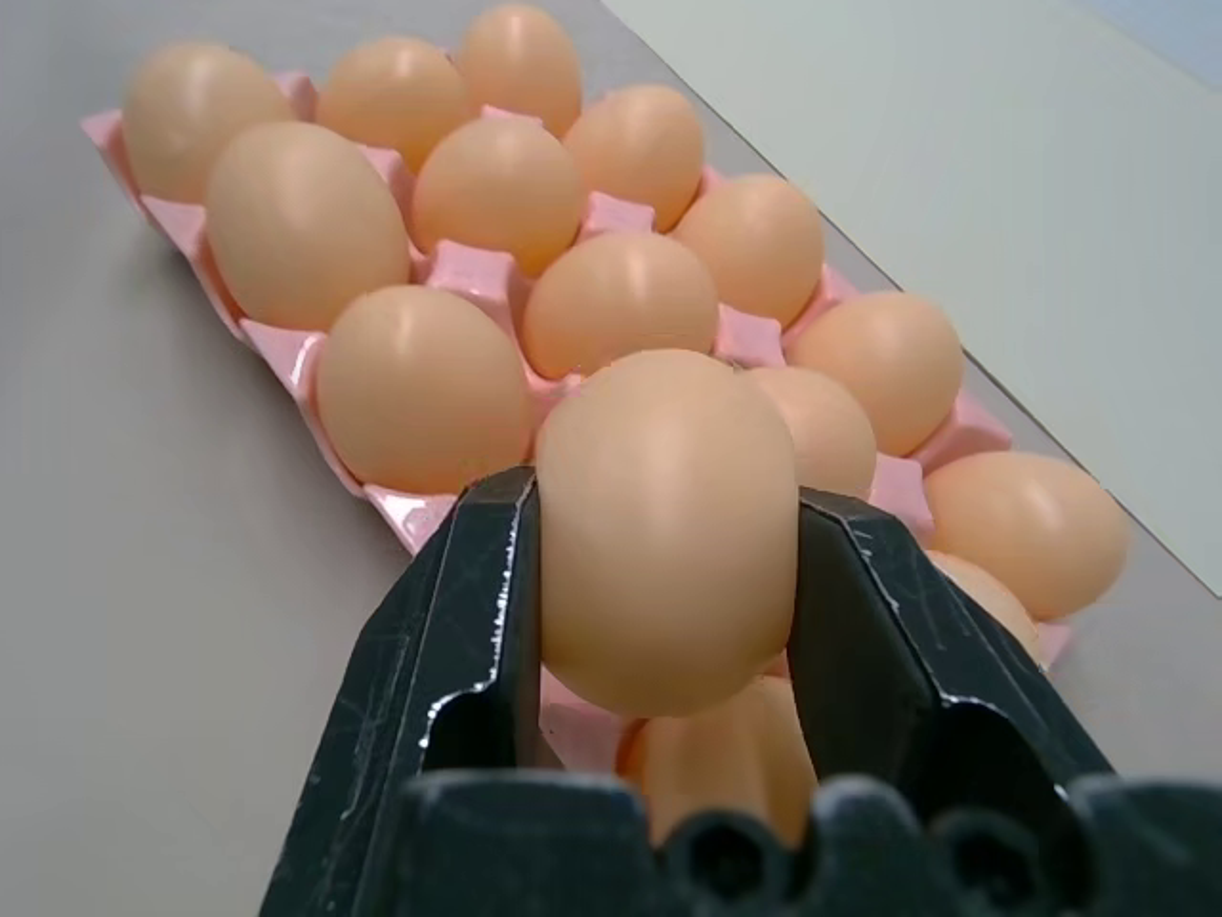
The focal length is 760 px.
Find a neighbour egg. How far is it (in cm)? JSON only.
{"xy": [426, 386], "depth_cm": 14.1}
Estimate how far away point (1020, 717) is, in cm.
6.0
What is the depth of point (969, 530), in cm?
16.5
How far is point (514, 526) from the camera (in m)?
0.077
